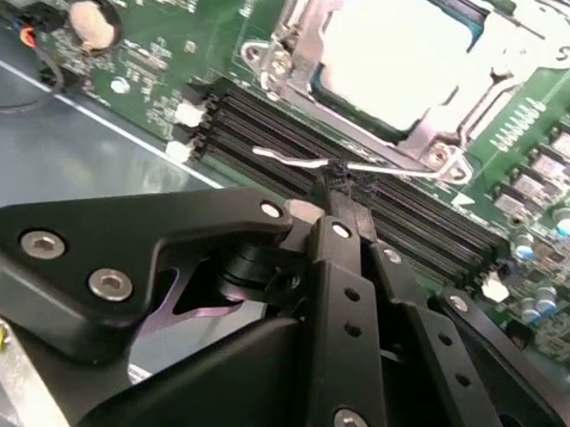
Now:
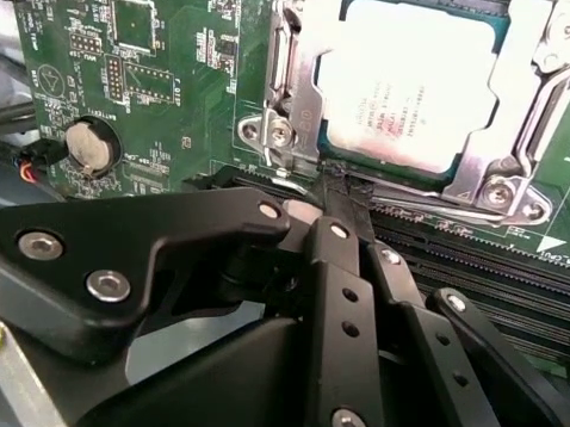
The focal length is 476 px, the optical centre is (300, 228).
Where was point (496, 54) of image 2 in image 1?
[467, 52]
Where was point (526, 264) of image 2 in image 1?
[441, 211]
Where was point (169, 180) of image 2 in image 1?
[165, 75]
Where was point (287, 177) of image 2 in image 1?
[276, 101]
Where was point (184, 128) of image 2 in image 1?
[191, 33]
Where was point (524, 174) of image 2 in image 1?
[459, 145]
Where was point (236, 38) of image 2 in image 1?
out of view
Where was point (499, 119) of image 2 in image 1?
[454, 102]
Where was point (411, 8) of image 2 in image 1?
out of view
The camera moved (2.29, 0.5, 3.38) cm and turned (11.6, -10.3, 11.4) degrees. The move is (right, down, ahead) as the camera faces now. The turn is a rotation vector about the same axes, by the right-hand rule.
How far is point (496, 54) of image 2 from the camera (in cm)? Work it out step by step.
Match in image 1: (467, 52)
Lens distortion: small
Corrected for the turn = (467, 52) rotated by (-11.6, 10.3, -11.4) degrees = (526, 108)
Shift in y = 108 − 54 = 54 px
Pixels from centre = 108 − 228 = -120 px
Depth = (focal length × move down − pixels from centre × move ahead) / shift = (476 × 0.5 − (-120) × 3.38) / 54 = (238 − (-405.6)) / 54 = 643.6 / 54 = 11.9 cm
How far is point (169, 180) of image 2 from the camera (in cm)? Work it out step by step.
Match in image 1: (165, 75)
Lens distortion: small
Corrected for the turn = (165, 75) rotated by (-11.6, 10.3, -11.4) degrees = (241, 198)
Shift in x = 241 − 169 = 72 px
Pixels from centre = 241 − 300 = -59 px
Depth = (focal length × move right − pixels from centre × move ahead) / shift = (476 × 2.29 − (-59) × 3.38) / 72 = (1090.04 − (-199.42)) / 72 = 1289.46 / 72 = 17.9 cm
